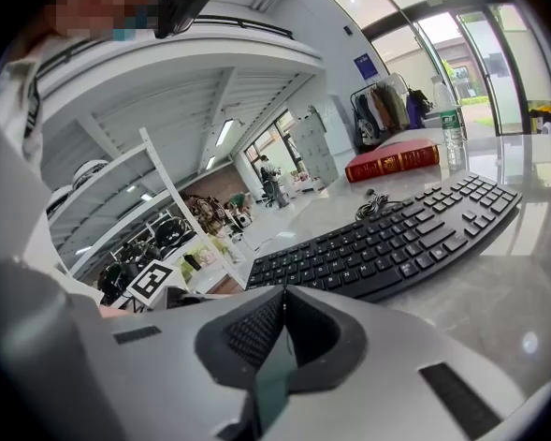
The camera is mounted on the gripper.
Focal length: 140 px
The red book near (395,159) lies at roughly 29cm from the camera.
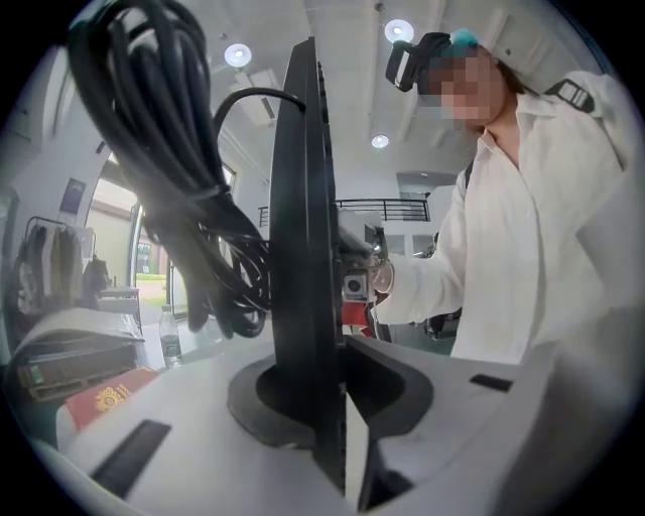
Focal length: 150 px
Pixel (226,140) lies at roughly 312cm from the camera.
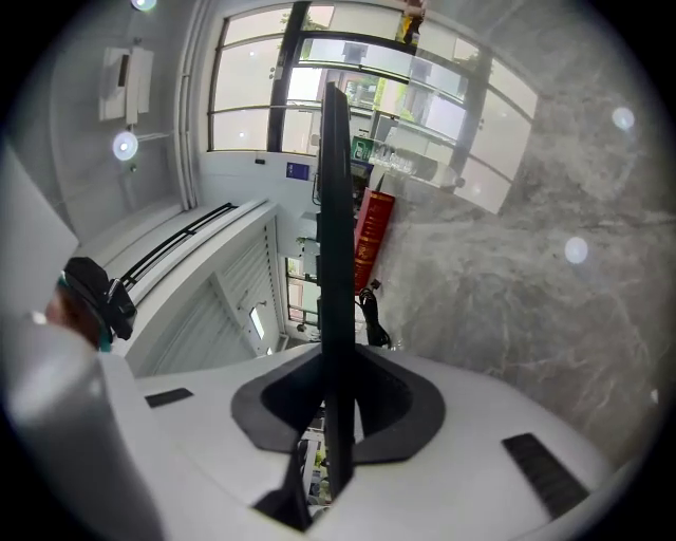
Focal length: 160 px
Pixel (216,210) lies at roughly 287cm from the camera.
